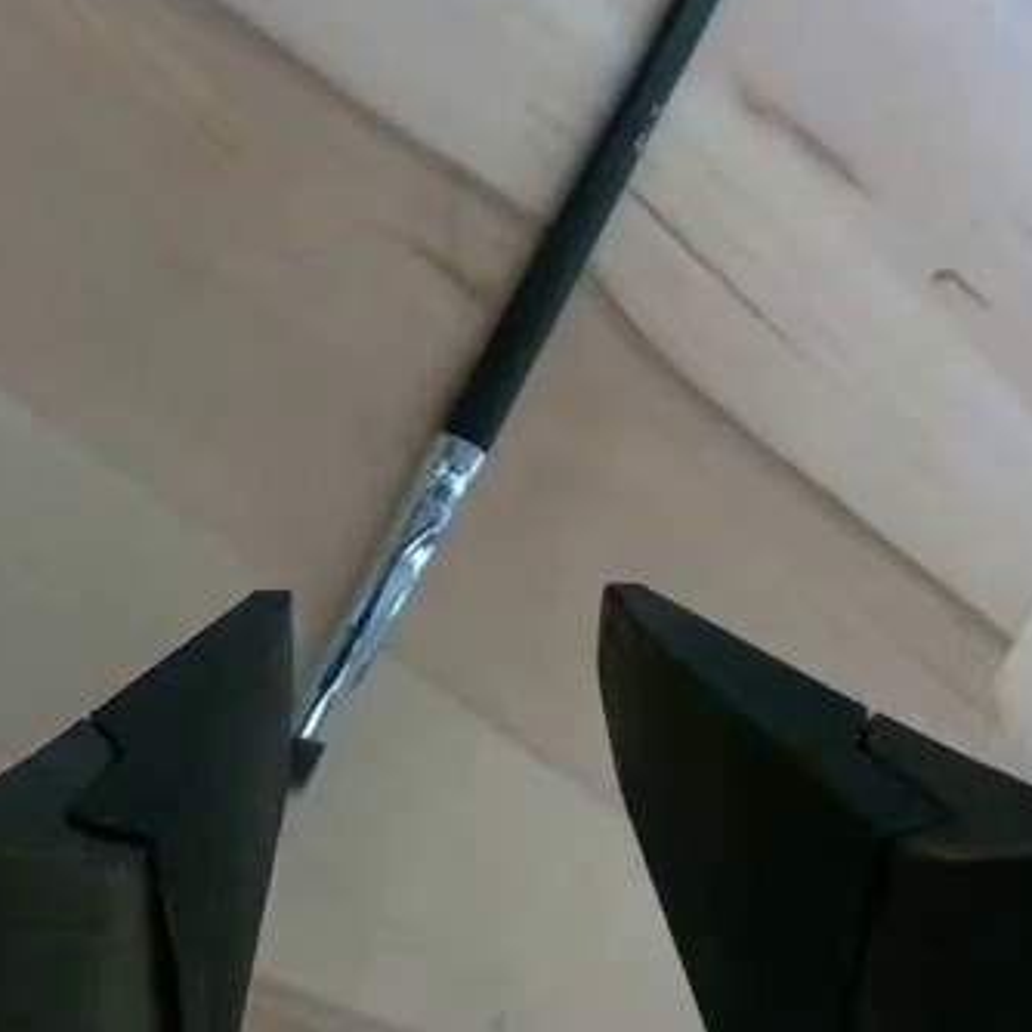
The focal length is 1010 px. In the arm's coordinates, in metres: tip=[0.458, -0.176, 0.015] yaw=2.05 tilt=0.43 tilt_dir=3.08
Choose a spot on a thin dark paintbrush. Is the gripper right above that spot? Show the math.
Thin dark paintbrush: at (539, 316)
Where the gripper would land: (418, 622)
Error right in the image: about 0.016 m
Error up in the image: about 0.040 m
Image right, in the arm's axes = (cos(yaw), sin(yaw)) = (cos(2.05), sin(2.05)) = (-0.461, 0.887)
Image up, in the arm's axes = (-sin(yaw), cos(yaw)) = (-0.887, -0.461)
Move = error right * image right + error up * image up = 0.016 * (-0.461, 0.887) + 0.040 * (-0.887, -0.461) = (-0.043, -0.004) m
Target = tip + move = (0.458, -0.176) + (-0.043, -0.004) = (0.415, -0.180) m
Length of the move = sqrt((-0.043)^2 + (-0.004)^2) = 0.043 m
Lined up (within 0.02 m)? 0.043 >= 0.02, so no
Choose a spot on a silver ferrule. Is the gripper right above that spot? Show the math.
Silver ferrule: at (424, 526)
Where the gripper would land: (418, 622)
Error right in the image: about 0.001 m
Error up in the image: about 0.013 m
Image right, in the arm's axes = (cos(yaw), sin(yaw)) = (cos(2.05), sin(2.05)) = (-0.461, 0.887)
Image up, in the arm's axes = (-sin(yaw), cos(yaw)) = (-0.887, -0.461)
Move = error right * image right + error up * image up = 0.001 * (-0.461, 0.887) + 0.013 * (-0.887, -0.461) = (-0.012, -0.005) m
Target = tip + move = (0.458, -0.176) + (-0.012, -0.005) = (0.446, -0.181) m
Length of the move = sqrt((-0.012)^2 + (-0.005)^2) = 0.013 m
Lined up (within 0.02 m)? 0.013 < 0.02, so yes
